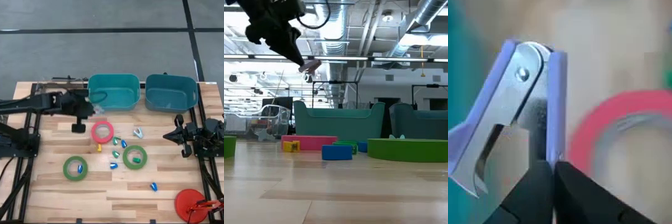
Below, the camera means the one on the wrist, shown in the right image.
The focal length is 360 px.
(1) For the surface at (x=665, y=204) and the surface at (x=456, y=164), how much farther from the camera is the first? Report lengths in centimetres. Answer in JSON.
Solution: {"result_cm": 15.0}
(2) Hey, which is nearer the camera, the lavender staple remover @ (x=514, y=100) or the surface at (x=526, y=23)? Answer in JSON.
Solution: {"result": "lavender staple remover @ (x=514, y=100)"}
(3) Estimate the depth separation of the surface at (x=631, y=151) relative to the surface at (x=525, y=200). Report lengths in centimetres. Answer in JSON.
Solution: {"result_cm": 21.6}
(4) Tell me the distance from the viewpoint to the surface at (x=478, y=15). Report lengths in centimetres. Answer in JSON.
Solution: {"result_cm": 38.1}
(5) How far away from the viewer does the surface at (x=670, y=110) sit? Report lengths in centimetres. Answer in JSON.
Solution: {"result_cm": 27.1}
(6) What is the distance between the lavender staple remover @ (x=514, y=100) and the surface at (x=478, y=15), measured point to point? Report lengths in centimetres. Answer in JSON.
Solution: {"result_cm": 29.1}
